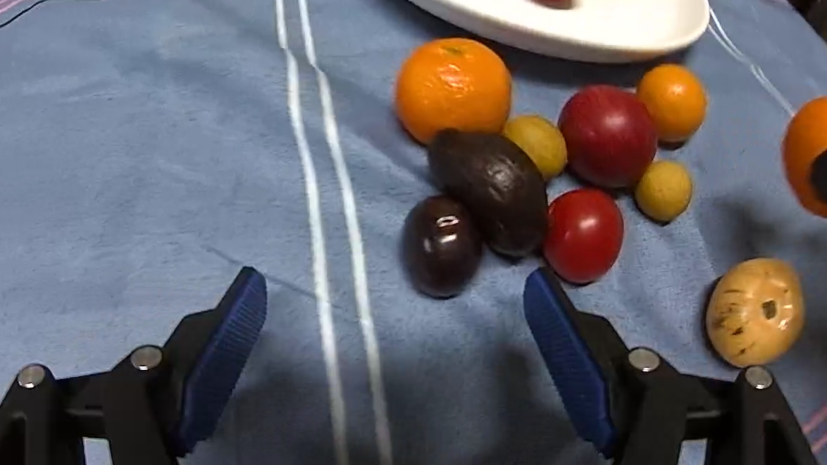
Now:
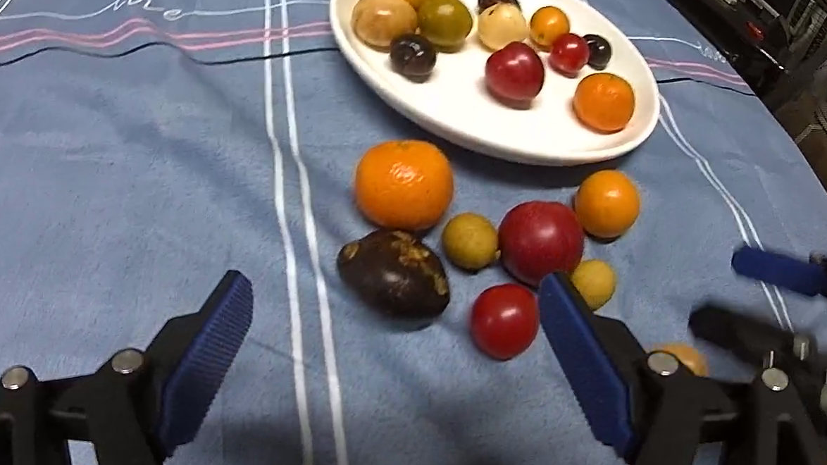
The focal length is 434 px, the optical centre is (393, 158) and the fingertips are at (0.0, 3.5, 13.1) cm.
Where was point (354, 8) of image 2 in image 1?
out of view
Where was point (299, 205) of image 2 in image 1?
[319, 112]
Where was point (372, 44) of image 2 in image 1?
out of view
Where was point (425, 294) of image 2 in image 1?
[486, 210]
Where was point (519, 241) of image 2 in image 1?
[589, 135]
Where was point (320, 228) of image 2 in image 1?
[346, 137]
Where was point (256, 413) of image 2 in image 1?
[274, 367]
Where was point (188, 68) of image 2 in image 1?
out of view
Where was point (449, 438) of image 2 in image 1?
[511, 389]
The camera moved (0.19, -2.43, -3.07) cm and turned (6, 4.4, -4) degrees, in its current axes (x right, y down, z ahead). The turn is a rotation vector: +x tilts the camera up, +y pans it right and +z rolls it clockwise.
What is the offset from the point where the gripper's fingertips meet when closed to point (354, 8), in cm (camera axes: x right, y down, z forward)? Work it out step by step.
Same point in image 1: out of view, so can't triangulate
Depth ≈ 28.9 cm
Right of the camera ≈ -2.7 cm
Down from the camera ≈ -10.5 cm
Offset = (right, down, depth) - fingertips = (-2.7, -10.5, 28.9) - (0.0, 3.5, 13.1) = (-2.7, -14.0, 15.8) cm
Is that point where the fingertips would close? no
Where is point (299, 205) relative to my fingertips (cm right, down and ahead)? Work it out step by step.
Same point in image 1: (319, 112)
Lens distortion: small
Corrected for the turn = (319, 112) rotated by (-6, -4.4, 4) degrees = (287, 151)
Shift in y = 151 - 205 = -54 px
Pixels from centre = 151 - 158 = -7 px
Depth = (focal length · move down - pixels from centre · move ahead) / shift = (434 · (-2.43) - (-7) · (-3.07)) / (-54) = (-1054.62 - 21.49) / (-54) = -1076.11 / (-54) = 19.9 cm
Right of the camera = (x - centre x) · depth / focal length = (299 - 393) · 19.9 / 434 = -4.3 cm
Down from the camera = (y - centre y) · depth / focal length = (205 - 158) · 19.9 / 434 = 2.2 cm
Offset = (right, down, depth) - fingertips = (-4.3, 2.2, 19.9) - (0.0, 3.5, 13.1) = (-4.3, -1.3, 6.8) cm
Is that point where the fingertips would close? no
